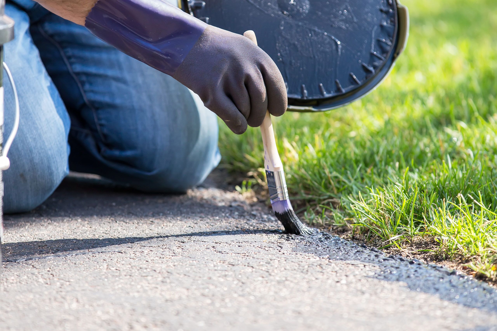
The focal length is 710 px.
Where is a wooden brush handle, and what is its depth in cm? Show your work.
Position in the image: (267, 132)
Edges: (249, 29), (274, 170)
Apparent span = √((274 - 249)² + (170 - 29)²) = 143 px
Actual span ≈ 16.6 cm
Distance from the camera = focal length × actual span / apparent span = 710 × 16.6 / 143 = 82.4 cm
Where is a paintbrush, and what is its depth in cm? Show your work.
Position in the image: (278, 175)
Edges: (245, 33), (291, 232)
Apparent span = √((291 - 245)² + (232 - 33)²) = 204 px
Actual span ≈ 23.9 cm
Distance from the camera = focal length × actual span / apparent span = 710 × 23.9 / 204 = 83.2 cm
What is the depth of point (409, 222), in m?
0.825
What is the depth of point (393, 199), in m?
0.865
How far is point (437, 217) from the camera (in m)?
0.816
